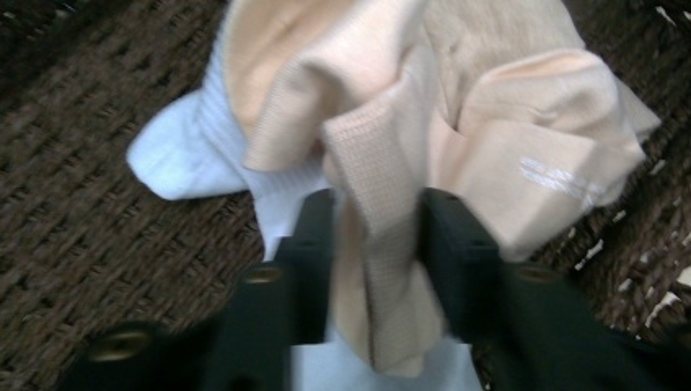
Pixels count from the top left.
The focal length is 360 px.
Along the camera's viewing axis, the spot at pixel 533,215 is 12.7 centimeters out.
Along the camera's viewing axis, the spot at pixel 597,18 is 17.9 centimeters out.
Along the camera's viewing axis, the spot at pixel 615,65 is 17.7 centimeters out.
Along the camera's viewing axis, the spot at pixel 253,189 is 14.2 centimeters out.
Along the camera's viewing axis, the spot at pixel 401,246 is 8.5 centimeters out.
Along the camera's viewing axis, the spot at pixel 233,152 is 13.6 centimeters out.
The distance between the lens and the spot at pixel 134,123 is 15.4 centimeters.
